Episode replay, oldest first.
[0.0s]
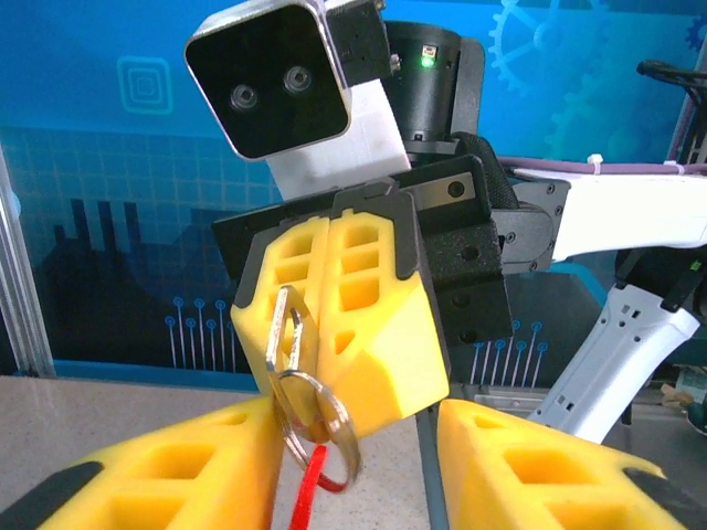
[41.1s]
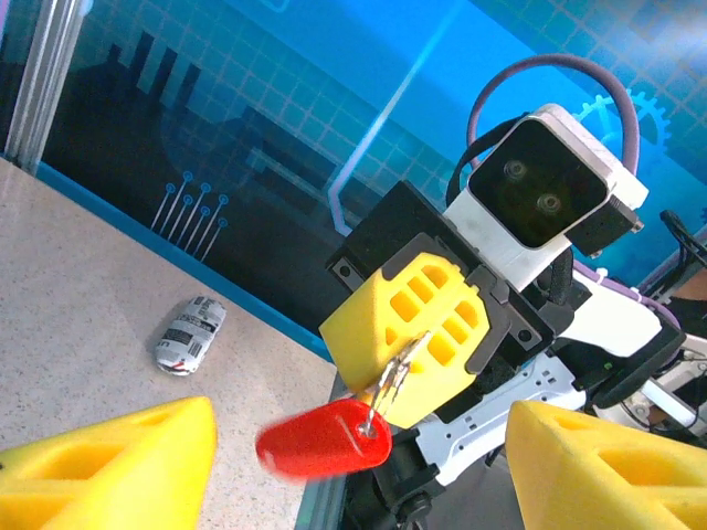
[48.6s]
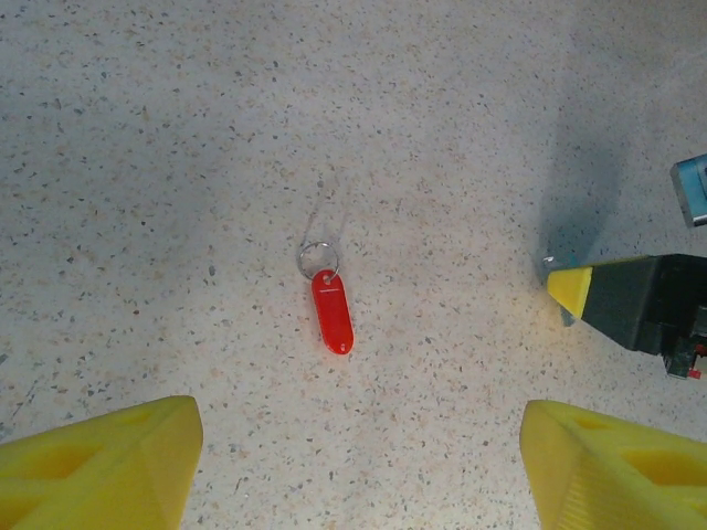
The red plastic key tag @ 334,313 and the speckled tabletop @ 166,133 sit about 135 millimetres from each other.
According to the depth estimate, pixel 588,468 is 68 millimetres from the camera.
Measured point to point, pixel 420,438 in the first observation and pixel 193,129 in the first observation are 569 millimetres apart.
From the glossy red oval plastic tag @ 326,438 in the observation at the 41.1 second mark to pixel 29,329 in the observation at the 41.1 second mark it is 549 millimetres.
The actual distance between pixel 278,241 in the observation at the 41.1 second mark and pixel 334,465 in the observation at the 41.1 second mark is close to 679 millimetres.
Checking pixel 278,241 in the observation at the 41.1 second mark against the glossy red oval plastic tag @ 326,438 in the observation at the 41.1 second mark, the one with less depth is the glossy red oval plastic tag @ 326,438 in the observation at the 41.1 second mark.
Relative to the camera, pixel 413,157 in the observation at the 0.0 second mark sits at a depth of 211 millimetres.
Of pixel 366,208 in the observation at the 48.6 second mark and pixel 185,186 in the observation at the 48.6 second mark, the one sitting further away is pixel 366,208 in the observation at the 48.6 second mark.
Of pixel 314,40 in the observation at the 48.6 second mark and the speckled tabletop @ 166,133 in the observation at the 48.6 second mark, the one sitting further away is pixel 314,40 in the observation at the 48.6 second mark.
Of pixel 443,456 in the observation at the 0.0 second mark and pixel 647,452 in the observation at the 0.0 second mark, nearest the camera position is pixel 443,456 in the observation at the 0.0 second mark.
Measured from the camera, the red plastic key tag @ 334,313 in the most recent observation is 239 millimetres away.
